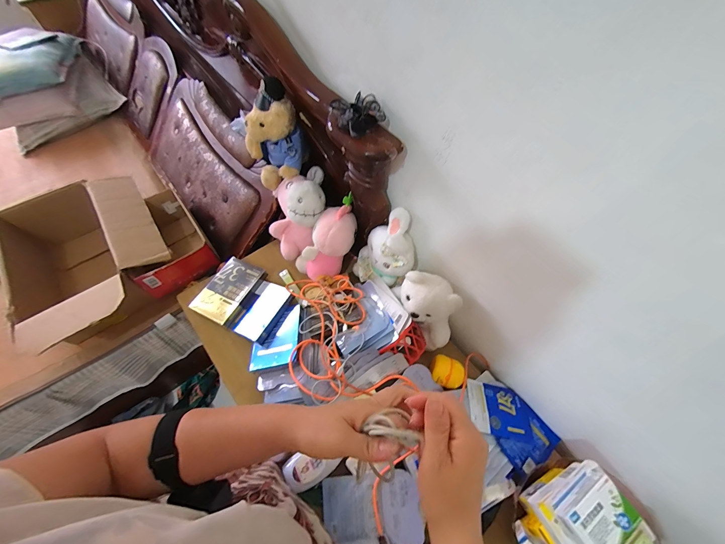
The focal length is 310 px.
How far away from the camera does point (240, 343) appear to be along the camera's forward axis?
0.922 metres

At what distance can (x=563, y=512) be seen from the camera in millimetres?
486

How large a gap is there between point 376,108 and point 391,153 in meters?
0.087

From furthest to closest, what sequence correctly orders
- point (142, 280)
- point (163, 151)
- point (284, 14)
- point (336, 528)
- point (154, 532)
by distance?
point (163, 151) > point (142, 280) > point (284, 14) > point (336, 528) > point (154, 532)

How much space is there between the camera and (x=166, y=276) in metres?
0.859

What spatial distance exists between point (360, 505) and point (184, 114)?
1273 millimetres

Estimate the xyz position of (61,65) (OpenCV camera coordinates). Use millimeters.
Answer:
(-1230, -845, 1257)

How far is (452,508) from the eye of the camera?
0.808ft

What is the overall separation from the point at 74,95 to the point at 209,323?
1.378 m

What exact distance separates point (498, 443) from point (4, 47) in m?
2.368

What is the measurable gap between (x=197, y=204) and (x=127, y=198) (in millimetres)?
190

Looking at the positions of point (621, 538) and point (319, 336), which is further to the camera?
point (319, 336)

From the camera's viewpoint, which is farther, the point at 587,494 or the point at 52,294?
the point at 52,294

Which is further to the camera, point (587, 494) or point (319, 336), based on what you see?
point (319, 336)

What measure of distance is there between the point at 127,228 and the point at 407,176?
0.814 meters

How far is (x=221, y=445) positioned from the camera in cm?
30.8

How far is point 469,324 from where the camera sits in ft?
2.460

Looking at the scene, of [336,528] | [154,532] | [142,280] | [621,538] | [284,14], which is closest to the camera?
[154,532]

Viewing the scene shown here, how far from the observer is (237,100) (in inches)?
50.75

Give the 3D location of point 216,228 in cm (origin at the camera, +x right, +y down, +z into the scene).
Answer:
(-46.9, -14.0, 98.8)

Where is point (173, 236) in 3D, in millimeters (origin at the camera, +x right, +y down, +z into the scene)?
(-630, -118, 1024)

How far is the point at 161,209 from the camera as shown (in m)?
1.013

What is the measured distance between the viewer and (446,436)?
10.58 inches
